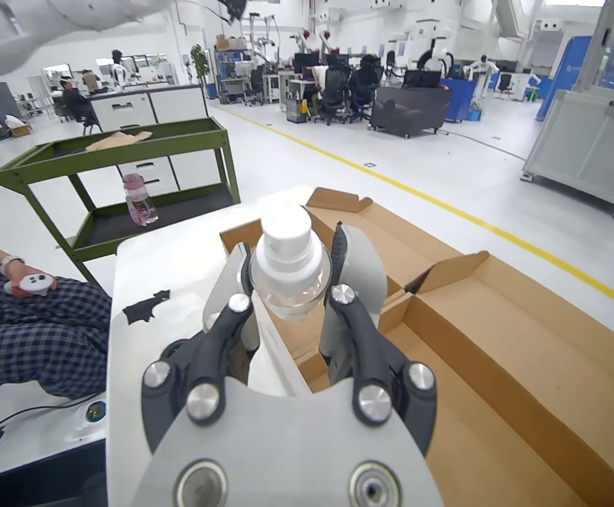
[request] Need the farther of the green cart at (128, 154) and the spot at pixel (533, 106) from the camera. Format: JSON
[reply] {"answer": "spot at pixel (533, 106)"}
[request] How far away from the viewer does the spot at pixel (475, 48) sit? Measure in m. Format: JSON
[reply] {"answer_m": 3.33}
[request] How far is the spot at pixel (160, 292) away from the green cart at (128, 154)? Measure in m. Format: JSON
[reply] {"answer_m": 0.61}
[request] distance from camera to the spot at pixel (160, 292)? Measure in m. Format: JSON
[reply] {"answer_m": 0.33}
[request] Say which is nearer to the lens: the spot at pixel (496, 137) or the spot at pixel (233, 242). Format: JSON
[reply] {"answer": "spot at pixel (233, 242)"}
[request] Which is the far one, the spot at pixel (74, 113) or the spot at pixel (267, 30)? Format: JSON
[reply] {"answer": "spot at pixel (267, 30)"}
